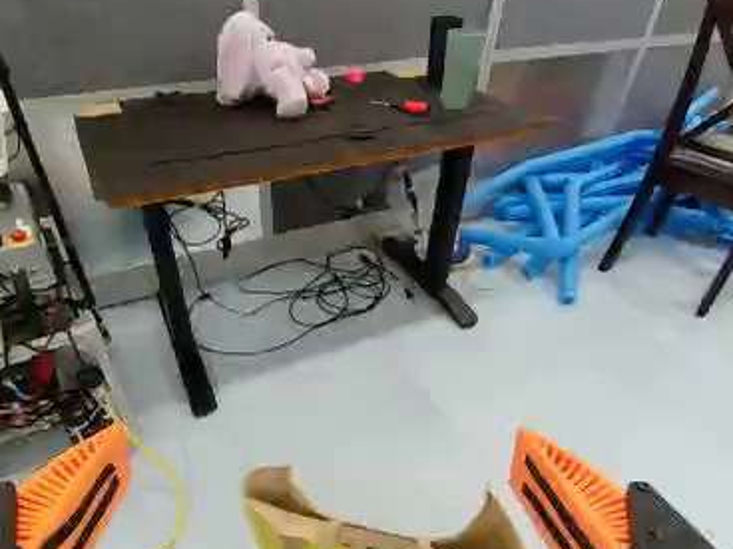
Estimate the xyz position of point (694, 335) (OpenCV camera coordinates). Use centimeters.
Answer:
(106.2, 20.6, 163.9)

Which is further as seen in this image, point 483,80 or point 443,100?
point 483,80

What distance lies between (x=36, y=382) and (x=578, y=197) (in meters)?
1.99

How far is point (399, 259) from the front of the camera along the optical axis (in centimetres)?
186.4

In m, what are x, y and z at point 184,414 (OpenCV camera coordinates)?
(-0.493, 0.378, 1.208)

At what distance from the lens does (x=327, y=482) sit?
1.07 metres

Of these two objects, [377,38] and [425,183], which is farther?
[425,183]

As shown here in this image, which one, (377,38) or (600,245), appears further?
(600,245)

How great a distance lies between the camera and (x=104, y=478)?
5.57 inches

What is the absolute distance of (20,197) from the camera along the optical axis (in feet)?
3.27

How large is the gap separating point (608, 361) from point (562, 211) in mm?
717

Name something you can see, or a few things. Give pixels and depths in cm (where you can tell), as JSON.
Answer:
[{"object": "dark table", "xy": [154, 154], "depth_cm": 92.7}, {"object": "floor", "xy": [722, 540]}, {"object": "pink plush toy", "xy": [261, 66], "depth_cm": 109.7}]

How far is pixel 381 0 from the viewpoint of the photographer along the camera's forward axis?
139.4 centimetres

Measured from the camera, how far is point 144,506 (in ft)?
3.22

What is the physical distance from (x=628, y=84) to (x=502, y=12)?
87.2 cm

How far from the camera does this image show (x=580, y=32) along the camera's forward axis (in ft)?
6.26

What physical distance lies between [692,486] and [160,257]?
1368mm

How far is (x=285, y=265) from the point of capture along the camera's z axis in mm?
1858
